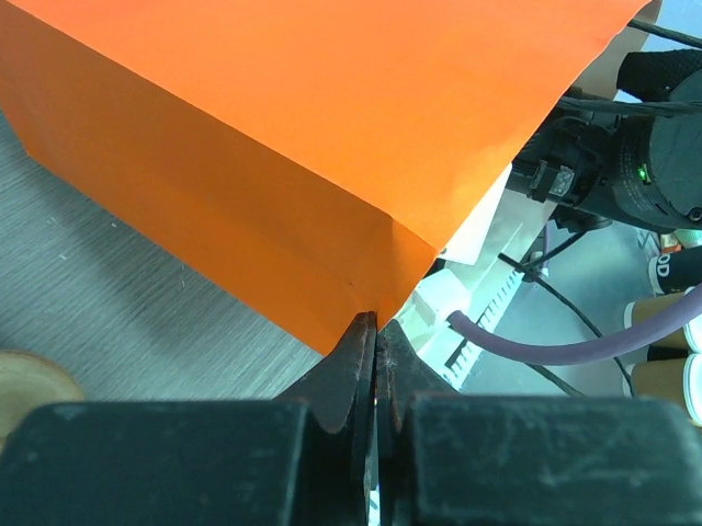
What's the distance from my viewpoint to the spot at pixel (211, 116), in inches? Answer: 5.3
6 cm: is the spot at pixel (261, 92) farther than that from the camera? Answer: yep
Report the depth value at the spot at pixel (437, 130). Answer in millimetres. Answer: 132
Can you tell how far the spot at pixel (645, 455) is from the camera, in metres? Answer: 0.031
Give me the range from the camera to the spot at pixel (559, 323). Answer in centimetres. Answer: 58.1
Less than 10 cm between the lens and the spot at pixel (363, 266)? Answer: nope
